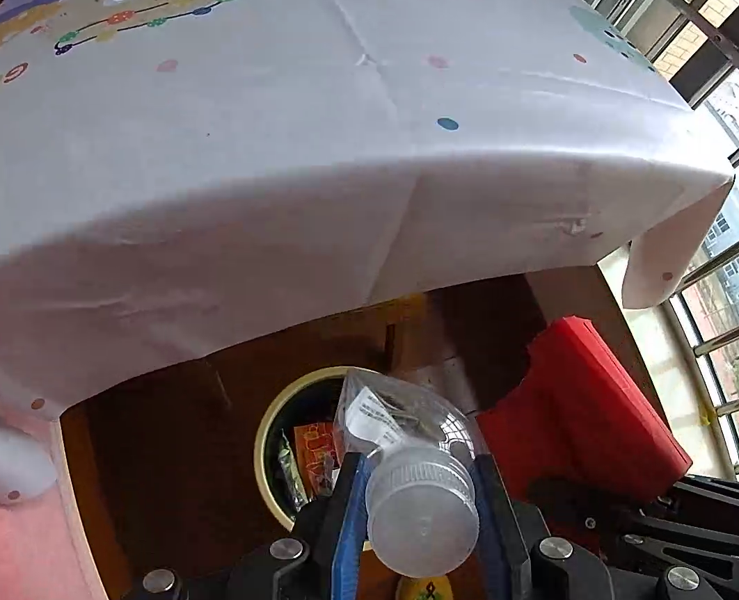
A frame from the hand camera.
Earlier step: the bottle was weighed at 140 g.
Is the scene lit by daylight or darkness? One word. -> Daylight
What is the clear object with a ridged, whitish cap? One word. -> Bottle
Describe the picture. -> A gripper holds a clear plastic bottle above a round, light-rimmed bin beside a table with a white printed cloth, with a red object and a barred window to the right.
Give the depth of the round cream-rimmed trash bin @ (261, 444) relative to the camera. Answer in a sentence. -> It's about 0.515 m away.
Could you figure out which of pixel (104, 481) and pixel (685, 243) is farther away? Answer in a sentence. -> Pixel (104, 481) is the farther one.
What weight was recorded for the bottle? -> The recorded weight was 140 g.
